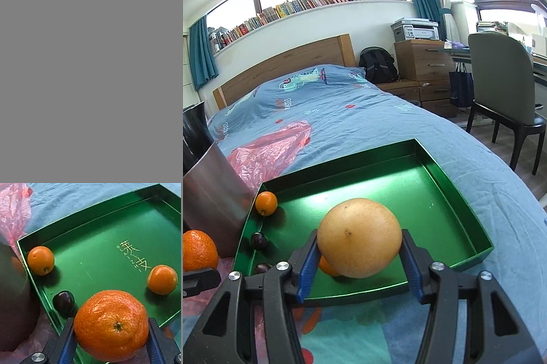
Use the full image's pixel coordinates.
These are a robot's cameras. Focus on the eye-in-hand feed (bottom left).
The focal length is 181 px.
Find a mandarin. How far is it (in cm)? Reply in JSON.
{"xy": [111, 325], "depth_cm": 9.0}
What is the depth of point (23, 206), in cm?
33.5
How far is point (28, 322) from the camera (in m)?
0.204
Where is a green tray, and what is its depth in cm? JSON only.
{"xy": [109, 218], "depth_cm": 31.3}
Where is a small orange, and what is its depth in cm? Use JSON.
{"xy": [40, 260], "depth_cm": 22.8}
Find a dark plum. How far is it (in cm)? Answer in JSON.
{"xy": [64, 301], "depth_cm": 20.7}
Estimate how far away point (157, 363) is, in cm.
7.9
